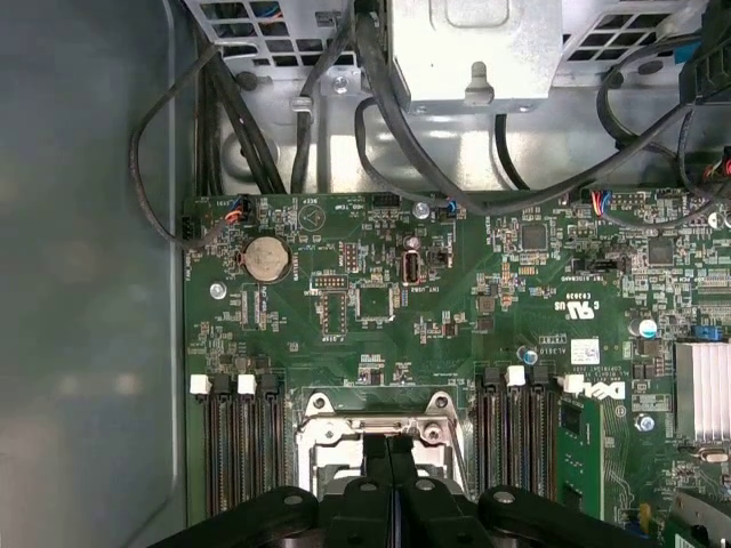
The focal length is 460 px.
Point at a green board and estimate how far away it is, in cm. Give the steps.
Pixel: (549, 280)
Opposite edges: (187, 354), (673, 369)
Size in pixels = √((673 − 187)² + (369 − 354)²) = 486 px
Real size ≈ 22.4 cm
Distance = focal length × real size ÷ size in pixels = 460 × 22.4 ÷ 486 = 21.2 cm
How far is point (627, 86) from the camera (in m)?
0.224
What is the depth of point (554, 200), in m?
0.209
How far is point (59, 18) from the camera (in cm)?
13.1
